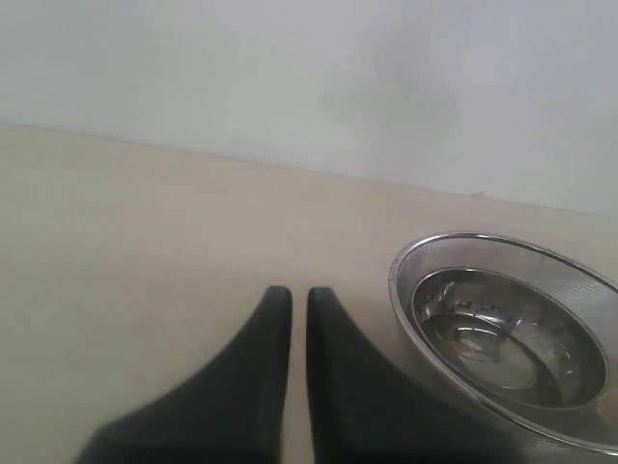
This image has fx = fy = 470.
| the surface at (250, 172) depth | 65.9 centimetres |
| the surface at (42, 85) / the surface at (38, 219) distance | 25.2 centimetres |
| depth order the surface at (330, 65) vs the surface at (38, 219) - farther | the surface at (330, 65) |
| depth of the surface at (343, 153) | 68.8 centimetres |
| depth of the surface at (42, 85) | 63.1 centimetres |
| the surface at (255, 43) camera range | 60.1 centimetres |
